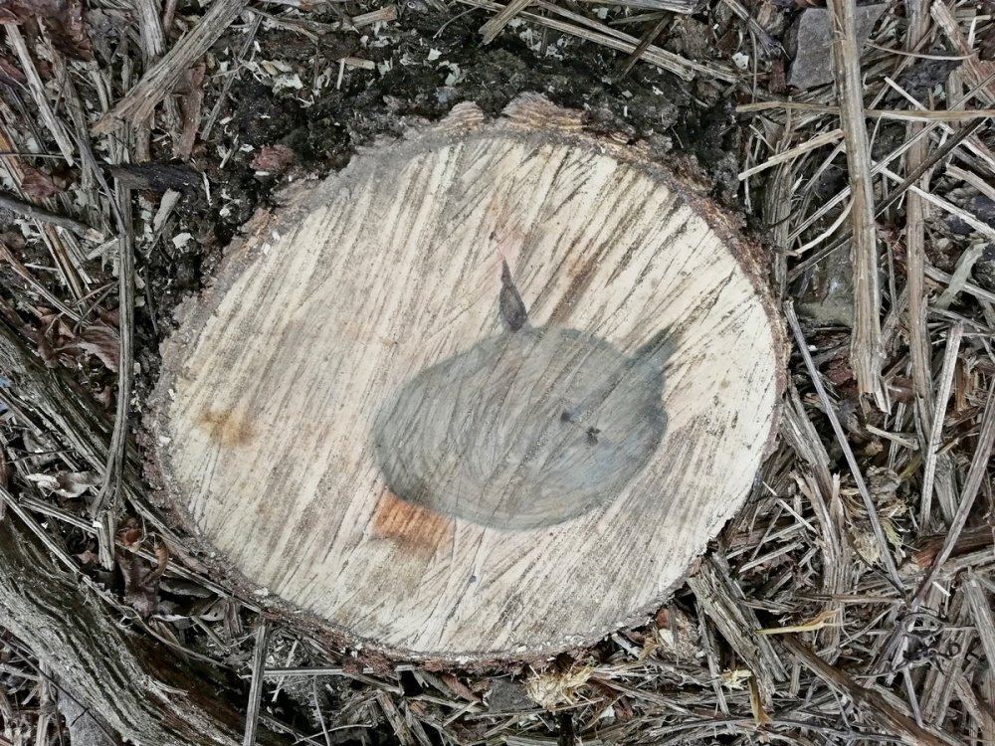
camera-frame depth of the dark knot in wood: 0.36 m
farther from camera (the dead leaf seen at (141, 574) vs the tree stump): The dead leaf
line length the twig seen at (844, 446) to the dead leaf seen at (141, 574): 0.37 m
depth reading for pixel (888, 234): 0.42 m
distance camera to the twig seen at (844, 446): 0.44 m
